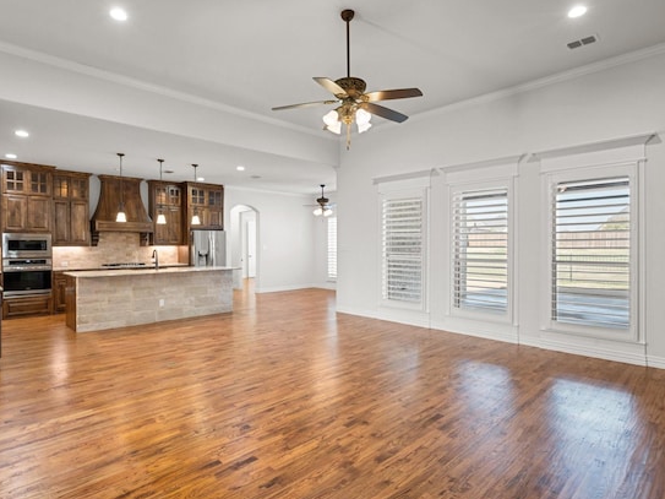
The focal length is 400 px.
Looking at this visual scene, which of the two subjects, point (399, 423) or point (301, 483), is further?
point (399, 423)

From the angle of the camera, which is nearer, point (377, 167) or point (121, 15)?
point (121, 15)

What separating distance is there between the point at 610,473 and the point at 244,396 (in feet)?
8.46

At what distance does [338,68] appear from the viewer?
451 centimetres

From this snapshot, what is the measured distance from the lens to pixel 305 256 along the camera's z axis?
483 inches

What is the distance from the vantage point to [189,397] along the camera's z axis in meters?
3.37

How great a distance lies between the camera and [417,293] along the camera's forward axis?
6.41 meters

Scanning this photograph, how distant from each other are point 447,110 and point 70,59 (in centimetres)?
484

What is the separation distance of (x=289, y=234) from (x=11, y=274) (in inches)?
265

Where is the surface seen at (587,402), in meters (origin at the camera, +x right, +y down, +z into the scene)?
(2.11, 1.27, 3.43)

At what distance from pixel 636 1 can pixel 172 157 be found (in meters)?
6.23

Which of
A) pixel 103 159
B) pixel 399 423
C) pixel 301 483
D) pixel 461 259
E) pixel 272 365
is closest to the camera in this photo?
pixel 301 483

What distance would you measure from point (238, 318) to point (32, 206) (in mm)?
4579

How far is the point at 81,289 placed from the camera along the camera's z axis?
235 inches

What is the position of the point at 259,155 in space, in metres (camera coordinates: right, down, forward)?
(-1.21, -1.54, 6.44)

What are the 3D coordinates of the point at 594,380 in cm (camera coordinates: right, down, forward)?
(252, 126, 397)

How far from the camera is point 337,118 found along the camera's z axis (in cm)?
348

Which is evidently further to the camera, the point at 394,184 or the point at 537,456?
the point at 394,184

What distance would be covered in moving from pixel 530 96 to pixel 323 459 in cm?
495

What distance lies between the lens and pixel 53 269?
25.3 feet

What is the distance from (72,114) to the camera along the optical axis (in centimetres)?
430

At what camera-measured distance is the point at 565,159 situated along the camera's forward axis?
4907mm

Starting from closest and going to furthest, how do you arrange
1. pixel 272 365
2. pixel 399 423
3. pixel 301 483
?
pixel 301 483 < pixel 399 423 < pixel 272 365
